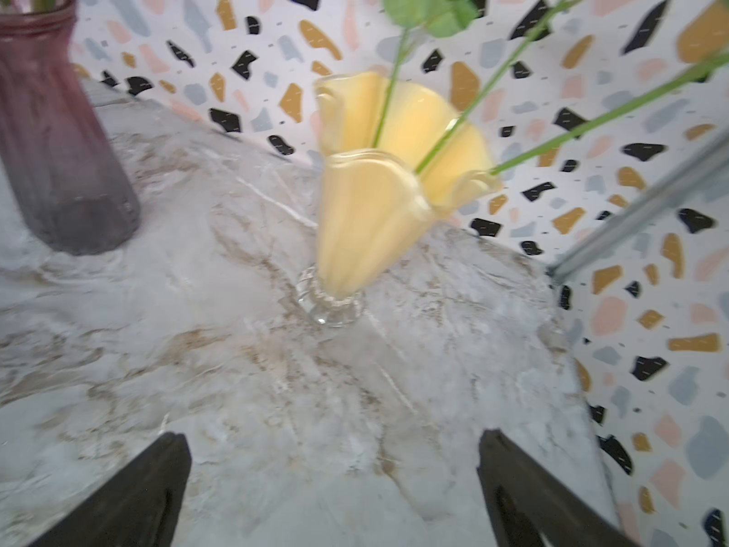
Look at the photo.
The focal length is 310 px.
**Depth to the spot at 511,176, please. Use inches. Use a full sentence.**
The spot at 511,176 sits 20.7 in from the camera.

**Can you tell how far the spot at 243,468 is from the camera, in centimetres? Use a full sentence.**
The spot at 243,468 sits 26.5 cm from the camera.

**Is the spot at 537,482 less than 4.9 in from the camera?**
Yes

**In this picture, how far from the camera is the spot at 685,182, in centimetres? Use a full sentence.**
Relative to the camera, the spot at 685,182 sits at a depth of 47.6 cm.

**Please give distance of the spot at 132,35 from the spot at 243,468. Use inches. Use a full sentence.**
The estimated distance from the spot at 243,468 to the spot at 132,35 is 22.9 in.

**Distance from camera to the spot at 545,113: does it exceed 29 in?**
No

